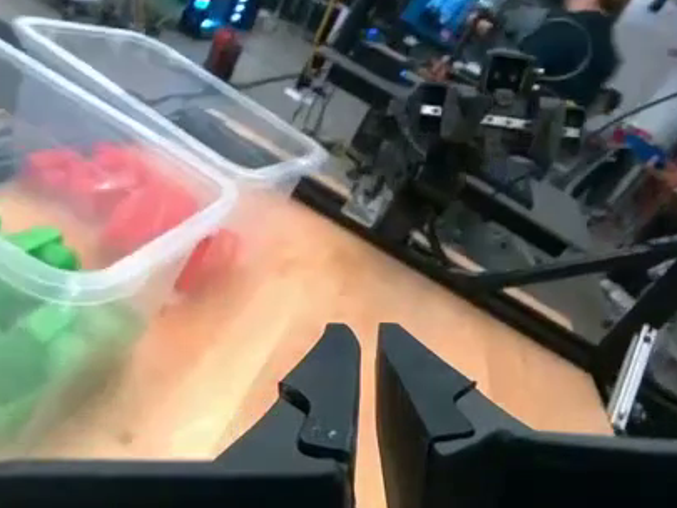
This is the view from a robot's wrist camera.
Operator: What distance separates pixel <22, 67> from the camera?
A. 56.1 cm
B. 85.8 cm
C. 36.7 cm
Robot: C
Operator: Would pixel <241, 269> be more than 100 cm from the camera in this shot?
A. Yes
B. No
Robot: B
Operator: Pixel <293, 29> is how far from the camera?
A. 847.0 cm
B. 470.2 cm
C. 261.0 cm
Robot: B
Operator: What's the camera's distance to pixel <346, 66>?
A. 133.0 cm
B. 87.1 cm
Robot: A
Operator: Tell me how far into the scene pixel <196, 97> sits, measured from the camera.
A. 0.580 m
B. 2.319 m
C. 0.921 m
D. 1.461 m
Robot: A
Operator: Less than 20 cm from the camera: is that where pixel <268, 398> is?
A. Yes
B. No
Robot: B
